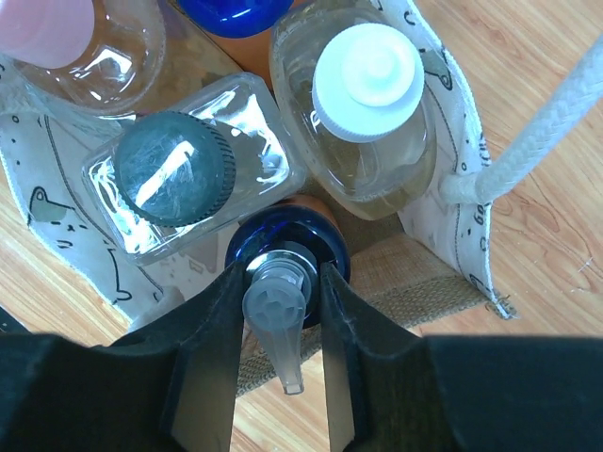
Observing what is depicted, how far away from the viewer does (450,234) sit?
0.490 ft

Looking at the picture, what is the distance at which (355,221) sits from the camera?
28.1 centimetres

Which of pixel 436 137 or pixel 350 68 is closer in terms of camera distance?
pixel 350 68

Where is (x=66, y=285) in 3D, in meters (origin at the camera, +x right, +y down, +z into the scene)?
(-0.206, 0.055, 0.322)

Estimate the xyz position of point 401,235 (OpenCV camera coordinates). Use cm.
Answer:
(7.4, 0.9, 26.2)

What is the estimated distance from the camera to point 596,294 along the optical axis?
0.276 metres

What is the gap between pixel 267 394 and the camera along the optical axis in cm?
32.0

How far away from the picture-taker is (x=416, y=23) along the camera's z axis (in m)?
0.121

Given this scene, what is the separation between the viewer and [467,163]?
0.129 meters

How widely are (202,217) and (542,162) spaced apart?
261mm

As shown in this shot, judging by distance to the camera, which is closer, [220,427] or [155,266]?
[220,427]

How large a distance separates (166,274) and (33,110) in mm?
90

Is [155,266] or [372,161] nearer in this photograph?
[372,161]

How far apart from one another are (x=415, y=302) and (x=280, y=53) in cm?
10.7

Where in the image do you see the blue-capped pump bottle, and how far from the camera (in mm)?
(287,247), 143 mm

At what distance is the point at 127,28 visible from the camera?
116mm

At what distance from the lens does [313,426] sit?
32.0cm

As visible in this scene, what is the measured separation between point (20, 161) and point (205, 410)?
135 mm
